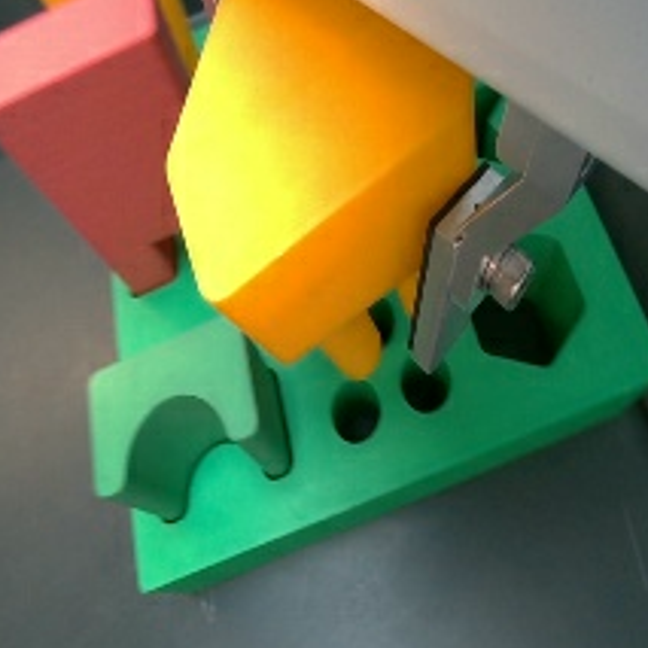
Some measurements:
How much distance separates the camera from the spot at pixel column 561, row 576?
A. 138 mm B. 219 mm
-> B.
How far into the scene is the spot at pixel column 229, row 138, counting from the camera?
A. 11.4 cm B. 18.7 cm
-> A.
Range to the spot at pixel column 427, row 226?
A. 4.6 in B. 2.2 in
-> A.
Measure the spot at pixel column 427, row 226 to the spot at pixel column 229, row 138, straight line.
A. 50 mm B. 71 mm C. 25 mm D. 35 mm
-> A.
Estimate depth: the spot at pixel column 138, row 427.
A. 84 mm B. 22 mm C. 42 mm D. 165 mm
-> D.
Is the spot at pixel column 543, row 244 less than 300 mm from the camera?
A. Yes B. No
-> A.
